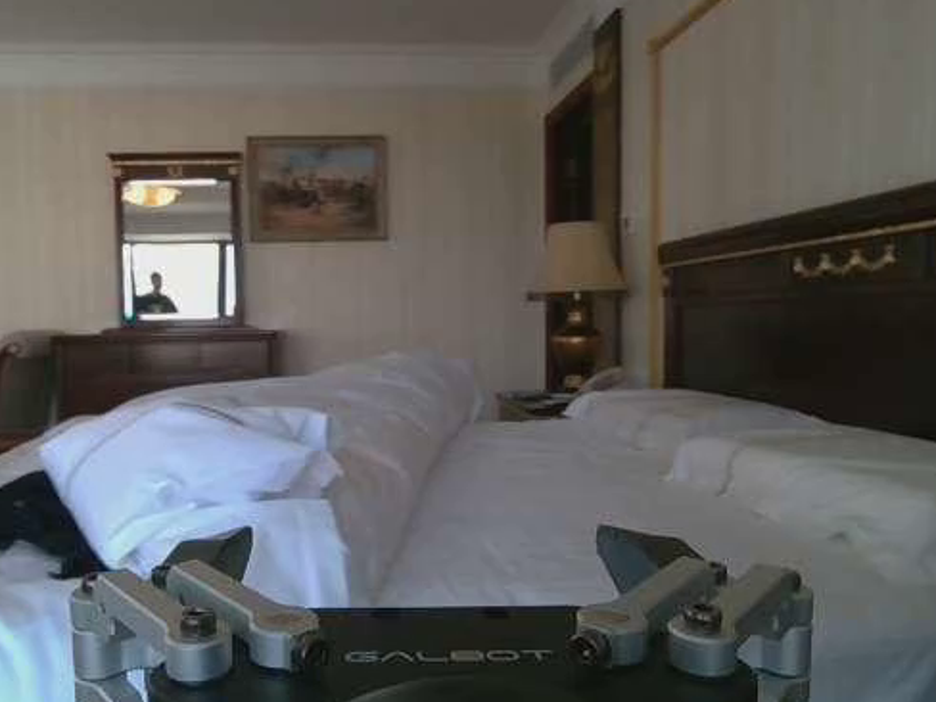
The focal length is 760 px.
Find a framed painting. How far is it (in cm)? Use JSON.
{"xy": [315, 187], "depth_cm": 439.5}
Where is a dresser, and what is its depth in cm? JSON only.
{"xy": [110, 367], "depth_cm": 391.9}
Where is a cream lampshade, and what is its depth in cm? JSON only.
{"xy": [580, 263], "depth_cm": 311.2}
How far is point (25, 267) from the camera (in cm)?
431.3
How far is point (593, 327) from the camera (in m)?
3.21
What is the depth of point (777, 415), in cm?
189.2
